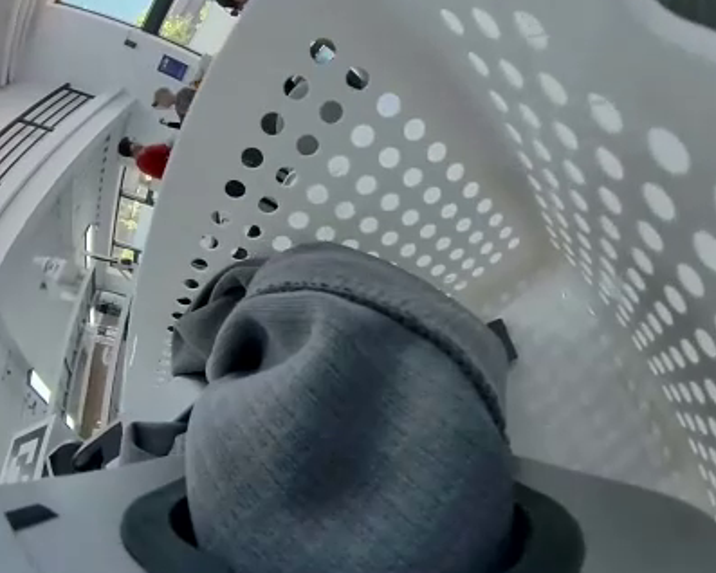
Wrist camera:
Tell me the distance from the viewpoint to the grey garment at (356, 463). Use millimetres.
55 mm

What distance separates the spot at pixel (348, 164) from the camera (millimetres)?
132 mm

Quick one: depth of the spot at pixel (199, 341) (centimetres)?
12.9 cm

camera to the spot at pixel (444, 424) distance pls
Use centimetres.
5.8 cm

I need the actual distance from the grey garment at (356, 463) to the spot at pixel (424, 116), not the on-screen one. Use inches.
5.8 in

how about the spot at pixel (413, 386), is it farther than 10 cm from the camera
Nope

